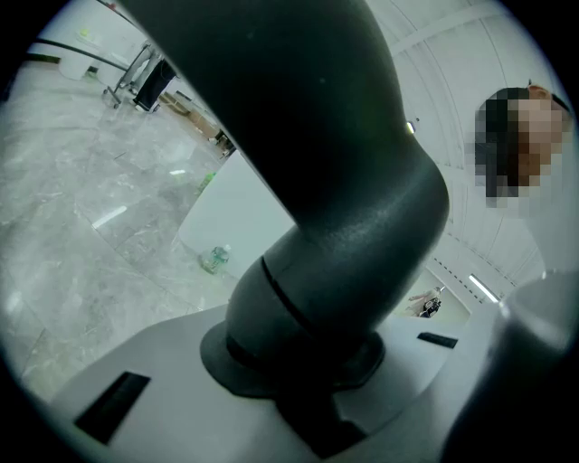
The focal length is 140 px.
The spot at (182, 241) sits 69.4 cm from the camera.
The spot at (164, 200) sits 75.5 cm from the camera.
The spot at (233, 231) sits 71.7 cm from the camera.
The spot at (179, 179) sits 104.6 cm from the camera.
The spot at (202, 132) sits 288.6 cm from the camera.
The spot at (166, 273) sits 50.3 cm from the camera.
